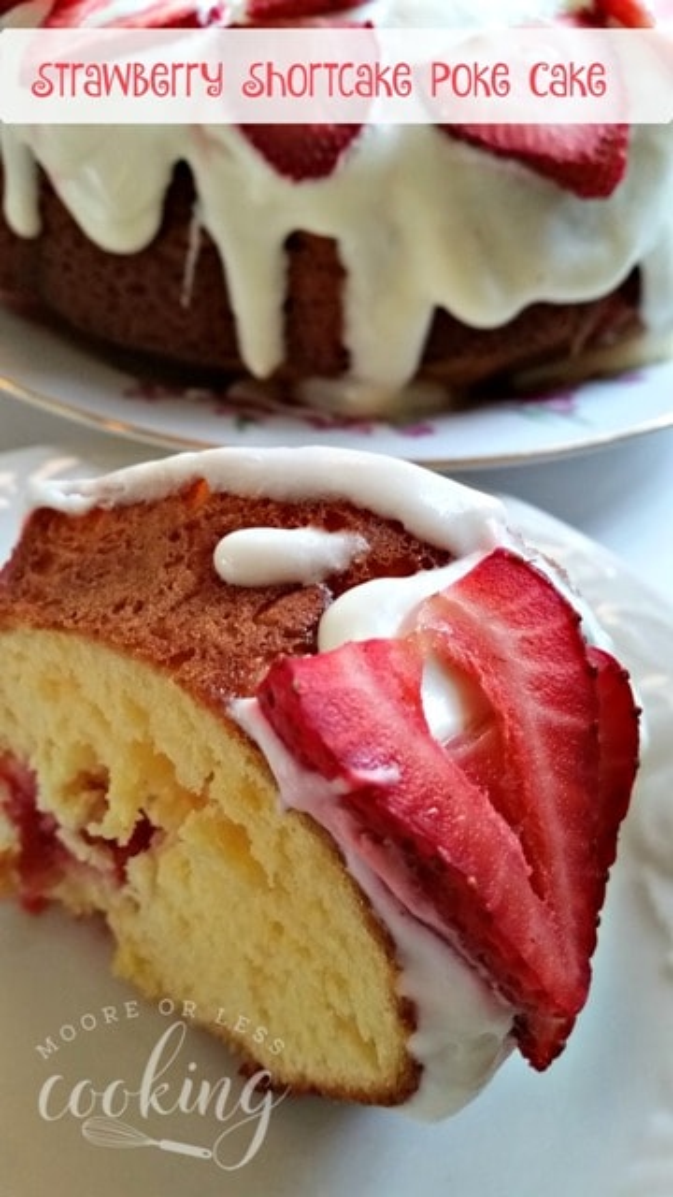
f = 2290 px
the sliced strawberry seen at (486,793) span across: 1.0 inches
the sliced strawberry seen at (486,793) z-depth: 7.9 inches
